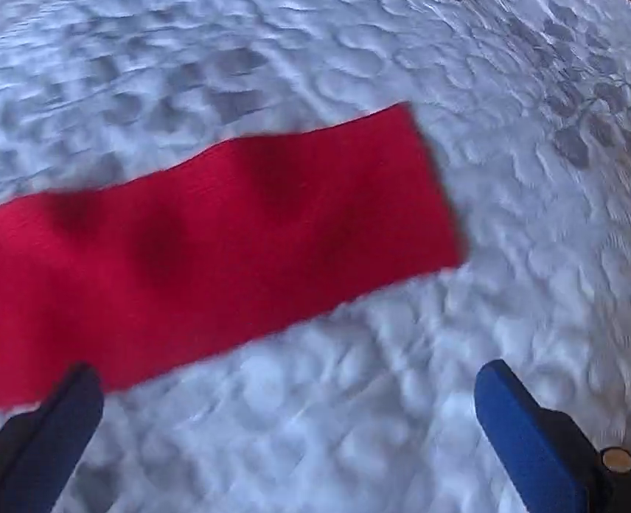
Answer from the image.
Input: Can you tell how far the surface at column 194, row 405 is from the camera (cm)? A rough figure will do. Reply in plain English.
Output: The z-distance from the camera to the surface at column 194, row 405 is 18 cm.
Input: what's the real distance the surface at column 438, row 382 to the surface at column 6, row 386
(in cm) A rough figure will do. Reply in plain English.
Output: The Euclidean distance from the surface at column 438, row 382 to the surface at column 6, row 386 measures 21 cm.
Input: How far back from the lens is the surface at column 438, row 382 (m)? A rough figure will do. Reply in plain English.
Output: Measured from the camera, the surface at column 438, row 382 is 0.18 m away.
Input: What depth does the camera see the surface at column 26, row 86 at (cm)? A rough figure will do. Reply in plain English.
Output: The distance between the lens and the surface at column 26, row 86 is 24 cm.
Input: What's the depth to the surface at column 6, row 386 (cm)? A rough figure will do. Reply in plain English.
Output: Looking through the camera, the surface at column 6, row 386 is about 18 cm away.
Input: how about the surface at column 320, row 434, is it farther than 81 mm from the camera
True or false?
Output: True
